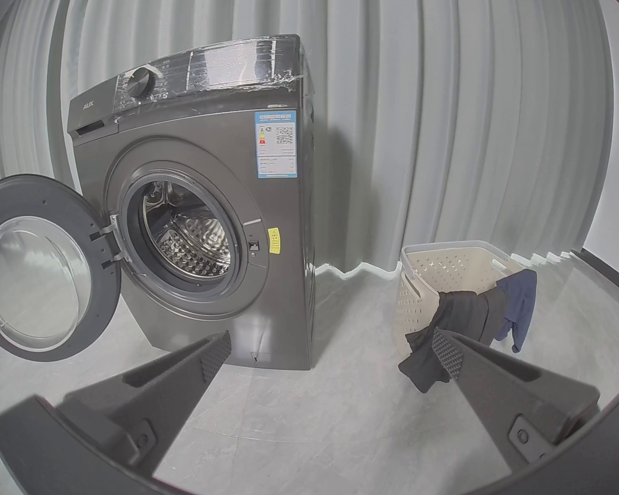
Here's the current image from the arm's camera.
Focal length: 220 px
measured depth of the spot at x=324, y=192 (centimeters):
95
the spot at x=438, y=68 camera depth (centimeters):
62
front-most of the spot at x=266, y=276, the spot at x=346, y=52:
spot at x=266, y=276
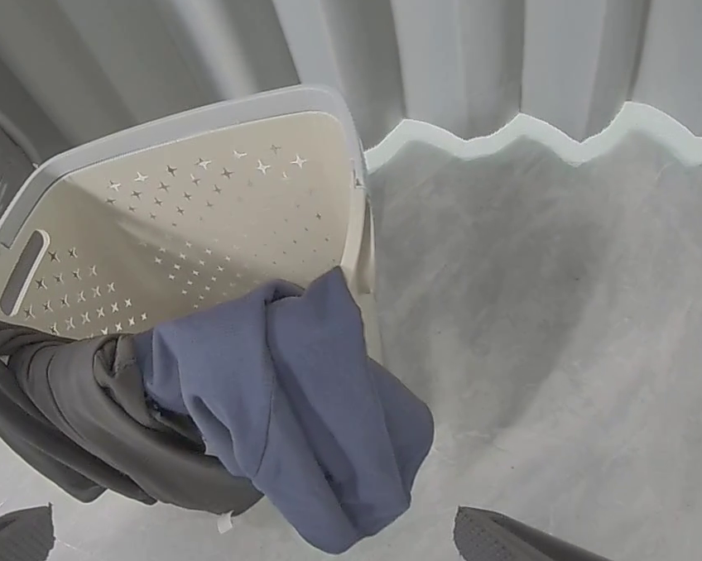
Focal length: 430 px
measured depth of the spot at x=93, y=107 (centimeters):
76
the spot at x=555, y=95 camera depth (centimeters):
69
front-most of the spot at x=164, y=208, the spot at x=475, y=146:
spot at x=164, y=208
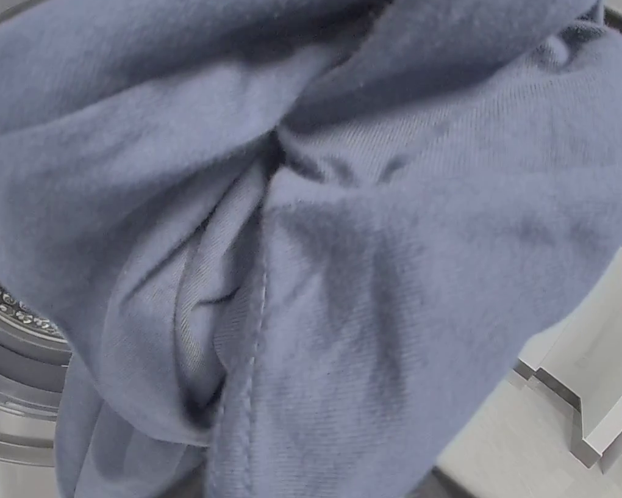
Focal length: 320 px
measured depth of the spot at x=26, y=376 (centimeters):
18
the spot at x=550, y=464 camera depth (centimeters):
96
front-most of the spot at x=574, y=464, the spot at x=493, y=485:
spot at x=493, y=485
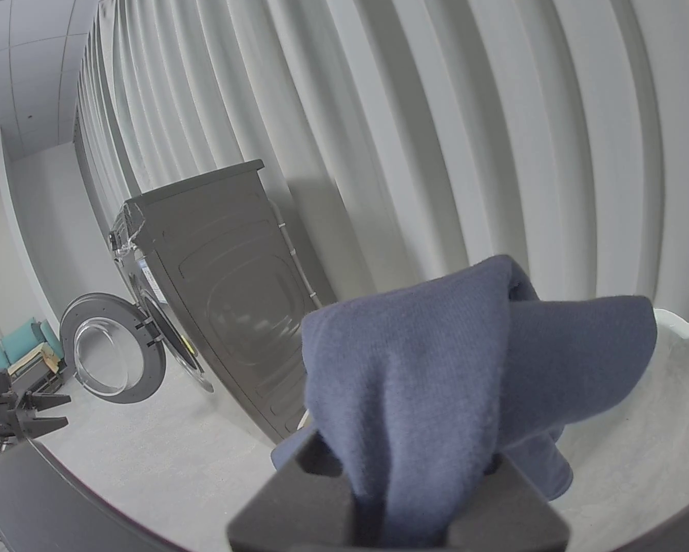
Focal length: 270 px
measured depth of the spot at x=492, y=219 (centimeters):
60
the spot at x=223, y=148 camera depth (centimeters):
107
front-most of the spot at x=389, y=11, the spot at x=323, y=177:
spot at x=389, y=11
